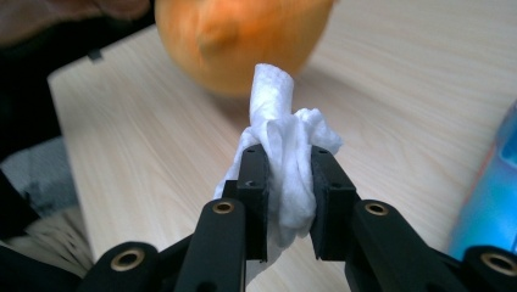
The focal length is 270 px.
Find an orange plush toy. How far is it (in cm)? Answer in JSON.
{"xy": [223, 35], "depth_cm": 16.7}
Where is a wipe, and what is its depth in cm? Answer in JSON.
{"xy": [288, 132], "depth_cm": 9.6}
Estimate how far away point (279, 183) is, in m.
0.086
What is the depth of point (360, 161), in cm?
22.0
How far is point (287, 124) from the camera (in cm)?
9.5
